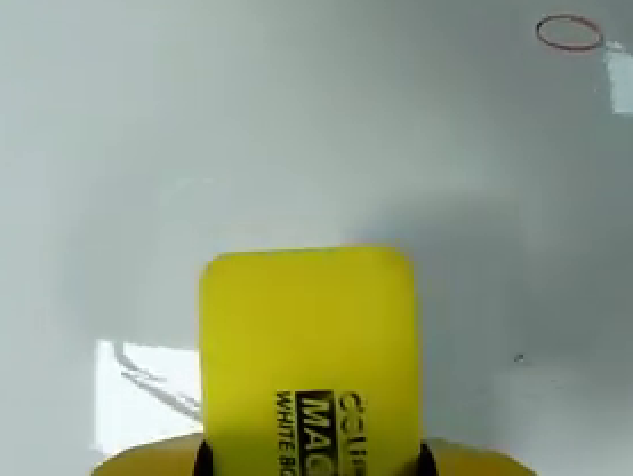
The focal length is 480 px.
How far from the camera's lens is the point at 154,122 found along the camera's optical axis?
211mm

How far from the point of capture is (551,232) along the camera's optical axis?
0.188m

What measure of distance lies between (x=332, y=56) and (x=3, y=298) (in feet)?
0.662

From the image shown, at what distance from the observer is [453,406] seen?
182 mm

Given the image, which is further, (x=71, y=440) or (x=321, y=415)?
(x=71, y=440)

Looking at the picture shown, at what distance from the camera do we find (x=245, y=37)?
0.213 meters

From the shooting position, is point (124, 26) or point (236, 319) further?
point (124, 26)

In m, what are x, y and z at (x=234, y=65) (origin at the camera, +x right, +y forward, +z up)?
(-0.038, 0.212, 0.080)

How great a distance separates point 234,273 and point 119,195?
0.133 metres

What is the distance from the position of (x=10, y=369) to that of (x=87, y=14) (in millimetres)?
194

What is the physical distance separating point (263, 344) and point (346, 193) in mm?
112

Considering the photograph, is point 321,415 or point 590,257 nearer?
point 321,415

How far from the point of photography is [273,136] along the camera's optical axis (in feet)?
0.672

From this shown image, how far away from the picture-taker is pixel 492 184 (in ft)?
0.633

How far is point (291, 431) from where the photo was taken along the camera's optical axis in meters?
0.093

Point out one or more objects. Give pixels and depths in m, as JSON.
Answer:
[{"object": "eraser", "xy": [309, 408], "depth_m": 0.094}]

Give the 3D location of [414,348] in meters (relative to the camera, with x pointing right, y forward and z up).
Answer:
(0.021, 0.098, -0.023)

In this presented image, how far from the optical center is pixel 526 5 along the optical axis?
0.667 ft
